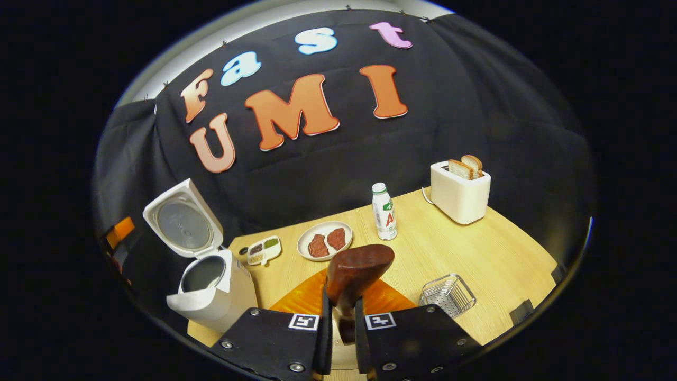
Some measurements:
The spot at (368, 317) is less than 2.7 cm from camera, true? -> no
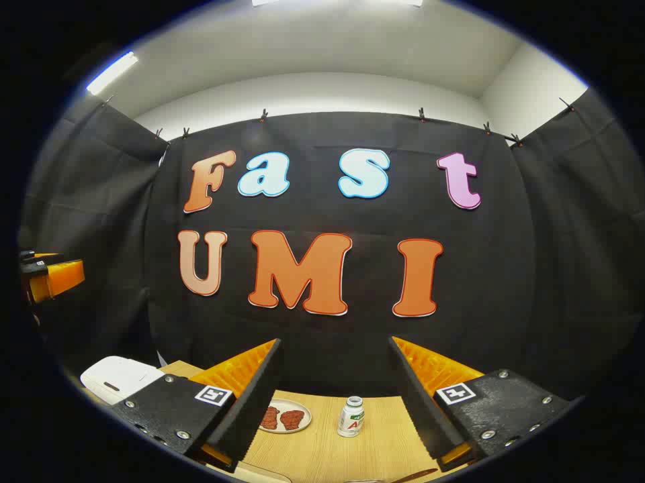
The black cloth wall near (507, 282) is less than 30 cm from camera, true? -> no
